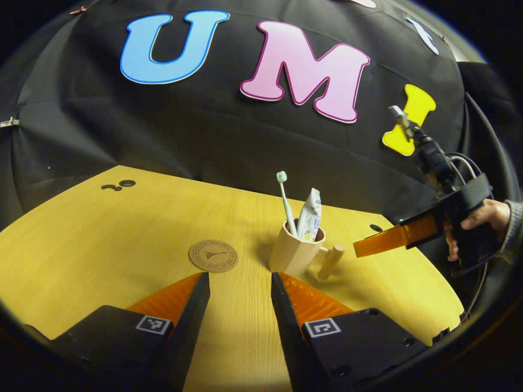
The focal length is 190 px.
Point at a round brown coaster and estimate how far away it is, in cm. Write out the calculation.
Pixel: (214, 256)
Opposite edges: (188, 256), (238, 256)
Size in pixels = 238 - 188 = 50 px
Real size ≈ 9.2 cm
Depth = focal length · real size / size in pixels = 190 · 9.2 / 50 = 35.0 cm
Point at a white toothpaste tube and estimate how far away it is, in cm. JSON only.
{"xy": [310, 215], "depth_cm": 29.0}
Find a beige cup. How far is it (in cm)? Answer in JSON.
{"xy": [295, 252], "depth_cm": 28.6}
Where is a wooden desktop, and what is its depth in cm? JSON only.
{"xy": [89, 240], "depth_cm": 26.6}
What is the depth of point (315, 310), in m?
0.088
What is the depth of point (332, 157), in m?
0.549
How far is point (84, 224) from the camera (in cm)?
29.6
